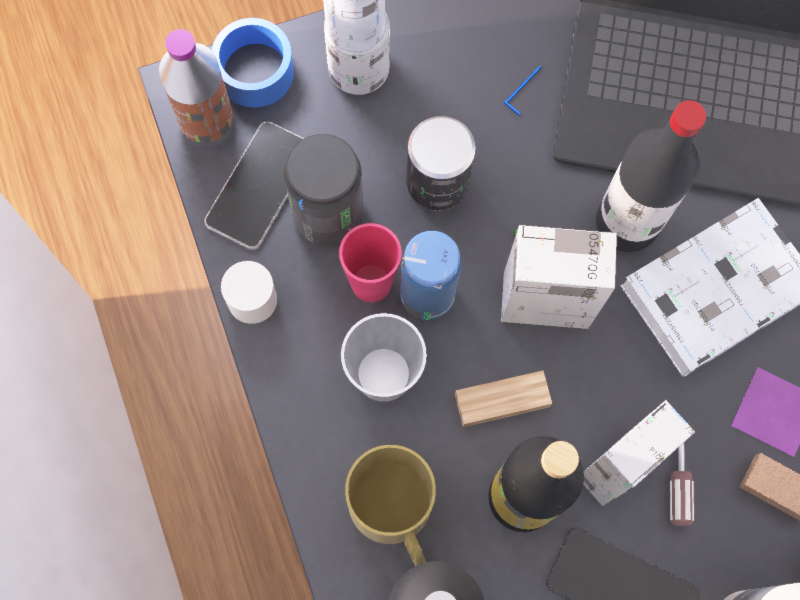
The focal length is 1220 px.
depth from camera for the cup located at column 370, row 260
Use feet. Return JSON.
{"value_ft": 5}
depth from camera for the point at column 732, row 350
Use feet. Return JSON.
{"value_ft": 5}
depth from camera for the mug located at column 391, row 496
Use feet. Return JSON.
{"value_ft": 4}
depth from camera for the phone located at column 254, row 188
Use feet. Return JSON.
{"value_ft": 5}
depth from camera for the tile located at column 771, row 412
Use feet. Return JSON.
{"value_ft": 4}
